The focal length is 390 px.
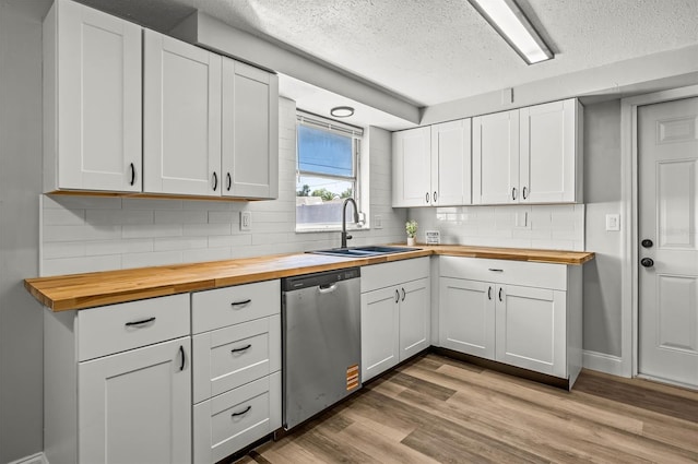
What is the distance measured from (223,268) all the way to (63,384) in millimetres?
908

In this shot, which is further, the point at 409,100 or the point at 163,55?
the point at 409,100

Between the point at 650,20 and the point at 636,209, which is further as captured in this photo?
the point at 636,209

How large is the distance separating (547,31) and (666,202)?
168 cm

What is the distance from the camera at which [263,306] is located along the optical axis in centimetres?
210

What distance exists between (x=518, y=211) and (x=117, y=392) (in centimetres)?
336

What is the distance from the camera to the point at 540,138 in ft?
10.7

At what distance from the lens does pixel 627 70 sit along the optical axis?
2.82 metres

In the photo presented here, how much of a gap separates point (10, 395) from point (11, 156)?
1134mm

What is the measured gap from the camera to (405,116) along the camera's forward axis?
12.3ft

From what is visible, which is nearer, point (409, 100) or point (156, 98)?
point (156, 98)

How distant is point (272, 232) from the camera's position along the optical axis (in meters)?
3.03

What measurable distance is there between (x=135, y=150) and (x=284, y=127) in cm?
135

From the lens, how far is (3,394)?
1.84m

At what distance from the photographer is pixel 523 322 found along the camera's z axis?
3.04 m

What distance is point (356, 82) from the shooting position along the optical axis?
318 cm

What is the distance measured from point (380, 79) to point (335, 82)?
16.2 inches

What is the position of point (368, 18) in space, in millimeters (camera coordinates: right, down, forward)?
(111, -1210, 2217)

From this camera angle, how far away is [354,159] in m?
4.03

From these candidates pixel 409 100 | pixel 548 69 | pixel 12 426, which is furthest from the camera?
pixel 409 100

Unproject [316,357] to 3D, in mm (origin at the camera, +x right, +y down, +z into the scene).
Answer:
(-197, 755, 2360)

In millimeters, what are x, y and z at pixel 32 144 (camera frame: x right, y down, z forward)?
(-1543, -426, 1909)

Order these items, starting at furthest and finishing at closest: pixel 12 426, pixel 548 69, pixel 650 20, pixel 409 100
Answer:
pixel 409 100 > pixel 548 69 > pixel 650 20 > pixel 12 426
